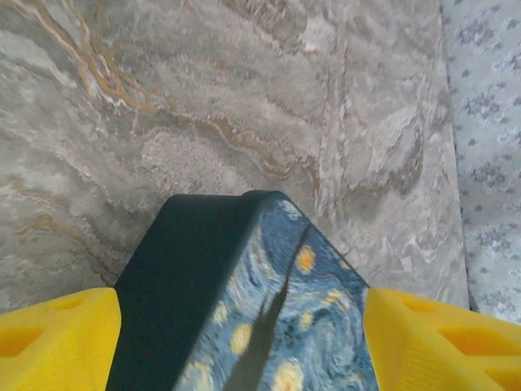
Question: left/right distance from the fingertips to the Starry Night printed box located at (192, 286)
Answer in centimeters. Reply in plain English.
Answer: Measured sideways from the fingers, the position of the Starry Night printed box is 1.9 centimetres left.

Question: How far is the Starry Night printed box beyond where the jaws currently end, along the gripper axis? Answer in centimeters. Reply in plain English.
Answer: Looking down the gripper's axis, the fingertips are behind the Starry Night printed box by 3.7 centimetres.

